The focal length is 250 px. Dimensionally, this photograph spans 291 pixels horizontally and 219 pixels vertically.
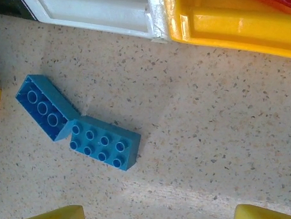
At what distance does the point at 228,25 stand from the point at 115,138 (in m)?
0.130

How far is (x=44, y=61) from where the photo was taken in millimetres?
267

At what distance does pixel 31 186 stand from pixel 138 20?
0.790 feet

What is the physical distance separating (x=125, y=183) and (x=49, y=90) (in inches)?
4.71

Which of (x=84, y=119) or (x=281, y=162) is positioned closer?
(x=281, y=162)

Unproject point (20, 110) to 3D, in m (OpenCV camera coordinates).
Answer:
(-0.144, 0.002, 0.292)

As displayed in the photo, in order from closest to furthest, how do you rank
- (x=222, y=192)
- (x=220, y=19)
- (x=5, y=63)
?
(x=220, y=19)
(x=222, y=192)
(x=5, y=63)

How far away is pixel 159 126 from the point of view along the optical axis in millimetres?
225

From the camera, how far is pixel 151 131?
0.229 meters

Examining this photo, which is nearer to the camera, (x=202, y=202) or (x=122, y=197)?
(x=202, y=202)

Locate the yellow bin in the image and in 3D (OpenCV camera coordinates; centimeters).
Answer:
(257,30), at (6.6, -4.7, 14.8)

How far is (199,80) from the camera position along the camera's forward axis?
205mm

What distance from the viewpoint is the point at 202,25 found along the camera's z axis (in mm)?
160

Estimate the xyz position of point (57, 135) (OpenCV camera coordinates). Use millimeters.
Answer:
(-85, 25, 243)

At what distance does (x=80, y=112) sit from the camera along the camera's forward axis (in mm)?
258

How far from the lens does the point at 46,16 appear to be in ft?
0.697

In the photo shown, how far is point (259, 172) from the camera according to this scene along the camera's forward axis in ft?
0.640

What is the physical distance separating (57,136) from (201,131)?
0.138 metres
